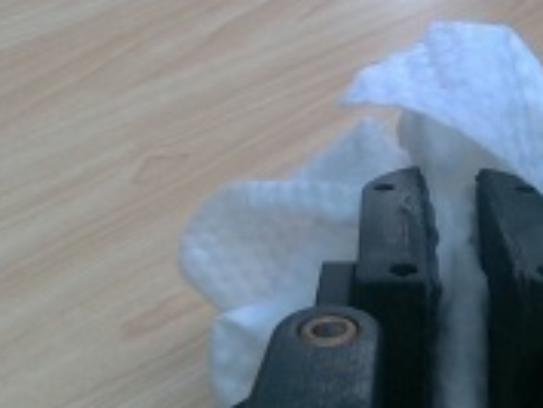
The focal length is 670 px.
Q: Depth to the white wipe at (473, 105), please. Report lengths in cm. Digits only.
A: 8.9
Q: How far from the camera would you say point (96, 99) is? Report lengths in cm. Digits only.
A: 28.2
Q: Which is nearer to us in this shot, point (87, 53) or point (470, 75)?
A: point (470, 75)
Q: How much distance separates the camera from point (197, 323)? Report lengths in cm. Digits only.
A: 20.7
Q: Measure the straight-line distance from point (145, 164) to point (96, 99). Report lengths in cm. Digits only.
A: 4.5
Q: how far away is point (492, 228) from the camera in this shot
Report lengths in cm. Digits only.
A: 8.1
